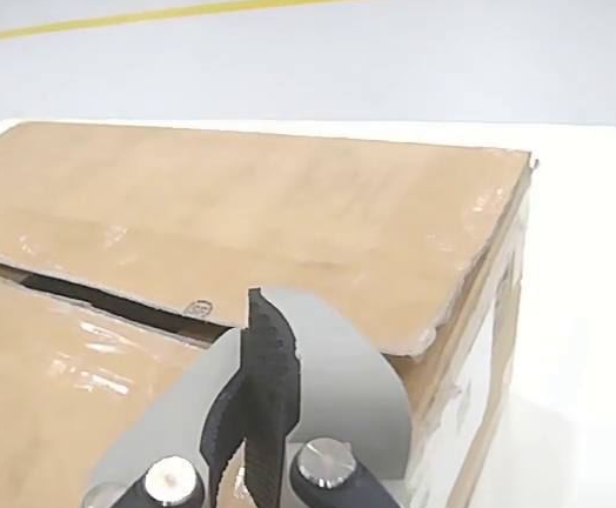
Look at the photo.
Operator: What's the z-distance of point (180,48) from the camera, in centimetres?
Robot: Seen from the camera, point (180,48) lies at a depth of 226.3 centimetres.
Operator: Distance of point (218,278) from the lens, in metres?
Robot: The range from the camera to point (218,278) is 0.202 metres.
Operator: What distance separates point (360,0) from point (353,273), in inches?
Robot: The Euclidean distance from point (360,0) to point (353,273) measures 86.5 inches.
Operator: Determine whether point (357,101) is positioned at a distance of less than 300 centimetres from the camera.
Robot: Yes.
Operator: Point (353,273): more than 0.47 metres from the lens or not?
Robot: No.
